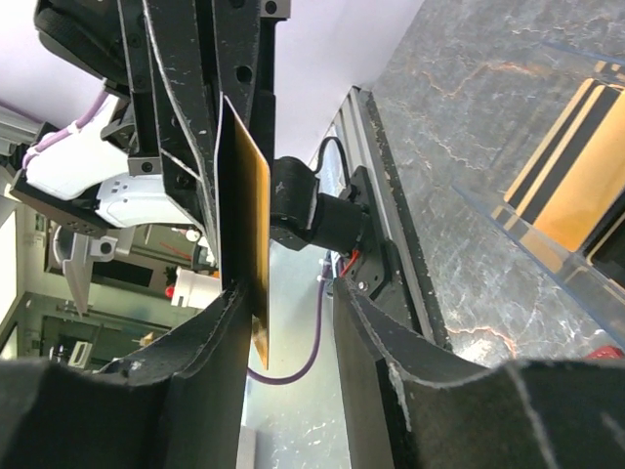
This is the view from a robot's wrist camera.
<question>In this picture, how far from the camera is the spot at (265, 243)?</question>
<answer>Measured from the camera, the spot at (265, 243) is 12.4 centimeters away.</answer>
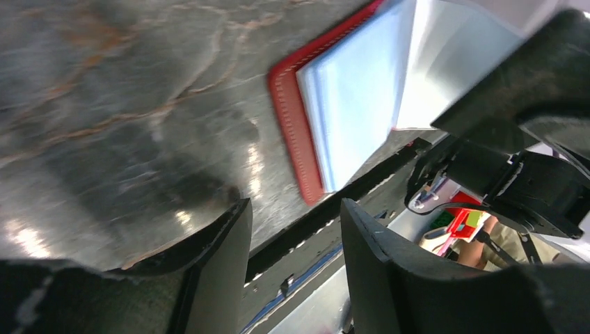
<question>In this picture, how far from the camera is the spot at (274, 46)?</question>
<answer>Measured from the camera, the spot at (274, 46) is 11.2 centimeters away.</answer>
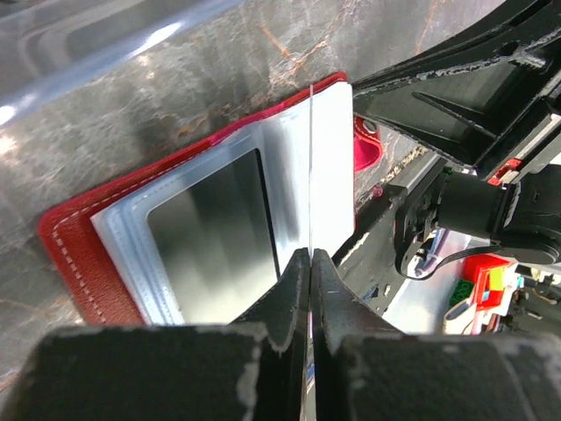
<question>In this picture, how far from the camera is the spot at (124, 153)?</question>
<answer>Measured from the camera, the spot at (124, 153) is 11.7 centimeters away.</answer>
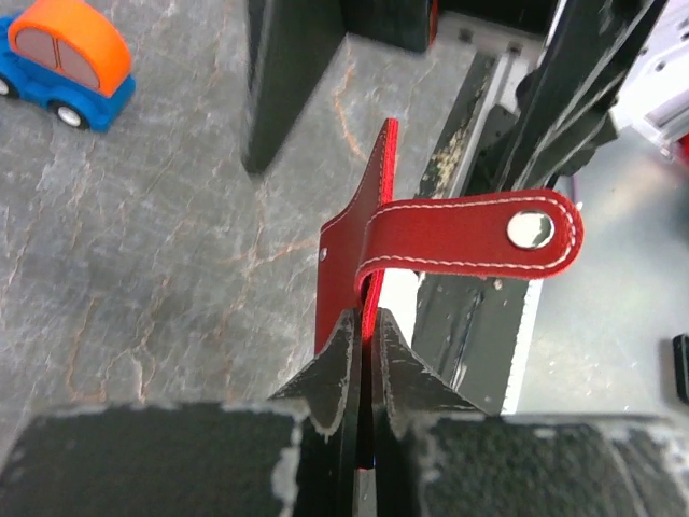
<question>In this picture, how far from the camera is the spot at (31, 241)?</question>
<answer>Measured from the camera, the spot at (31, 241) is 31.7 centimeters away.</answer>
